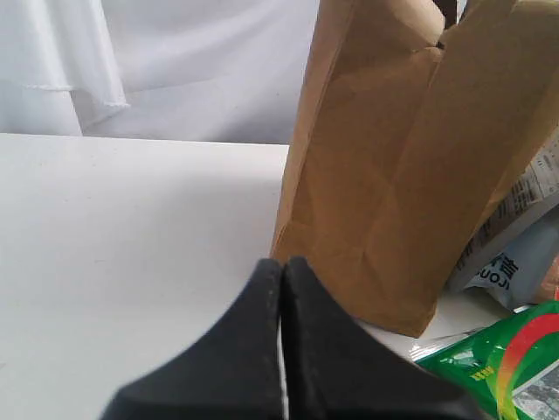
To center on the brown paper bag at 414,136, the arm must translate right.
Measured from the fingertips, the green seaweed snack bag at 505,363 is 24.6 centimeters away.
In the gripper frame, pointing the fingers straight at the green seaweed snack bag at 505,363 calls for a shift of 15.2 centimeters right and 14.0 centimeters down.
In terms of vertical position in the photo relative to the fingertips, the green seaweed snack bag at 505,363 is further down.
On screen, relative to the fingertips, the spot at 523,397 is lower.
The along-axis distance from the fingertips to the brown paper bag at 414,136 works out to 18.0 centimeters.
